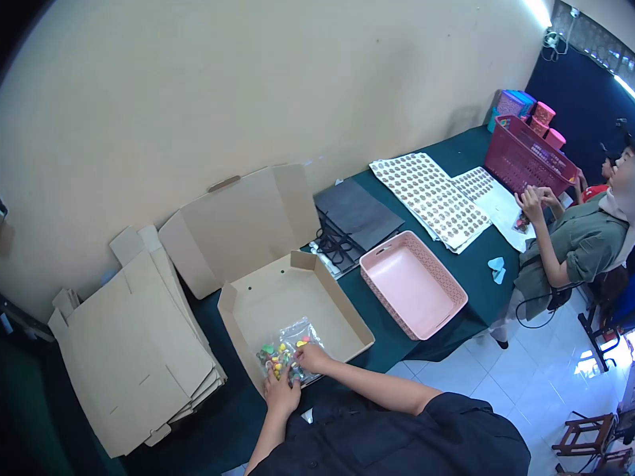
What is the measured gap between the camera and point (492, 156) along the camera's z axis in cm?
106.3

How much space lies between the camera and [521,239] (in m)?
0.82

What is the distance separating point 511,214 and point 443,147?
1.889 feet

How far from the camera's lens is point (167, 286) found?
1.648 feet

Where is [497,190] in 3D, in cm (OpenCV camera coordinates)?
(97.5, -26.8, 104.4)

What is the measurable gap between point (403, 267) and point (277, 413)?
2.032 ft

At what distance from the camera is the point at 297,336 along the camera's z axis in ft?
2.17

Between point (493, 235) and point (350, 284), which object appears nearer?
point (350, 284)

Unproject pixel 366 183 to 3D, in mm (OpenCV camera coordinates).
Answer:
(203, -230, 984)

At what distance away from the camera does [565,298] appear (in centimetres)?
55.9

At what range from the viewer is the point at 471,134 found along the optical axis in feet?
4.50

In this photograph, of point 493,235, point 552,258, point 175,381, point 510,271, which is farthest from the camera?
point 493,235

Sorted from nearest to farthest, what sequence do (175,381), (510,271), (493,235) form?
(175,381)
(510,271)
(493,235)

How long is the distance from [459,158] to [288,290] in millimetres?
1186

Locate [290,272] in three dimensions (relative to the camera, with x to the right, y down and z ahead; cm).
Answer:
(-8.8, 11.3, 78.3)

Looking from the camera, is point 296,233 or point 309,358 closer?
point 309,358

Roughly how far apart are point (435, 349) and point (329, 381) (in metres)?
0.40

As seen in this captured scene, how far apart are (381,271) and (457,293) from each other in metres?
0.27

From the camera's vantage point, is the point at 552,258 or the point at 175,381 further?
the point at 552,258

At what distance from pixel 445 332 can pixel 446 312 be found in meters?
0.07

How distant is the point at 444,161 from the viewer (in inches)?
44.98

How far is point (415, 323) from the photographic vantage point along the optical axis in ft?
2.24

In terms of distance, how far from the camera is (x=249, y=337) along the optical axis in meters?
0.70
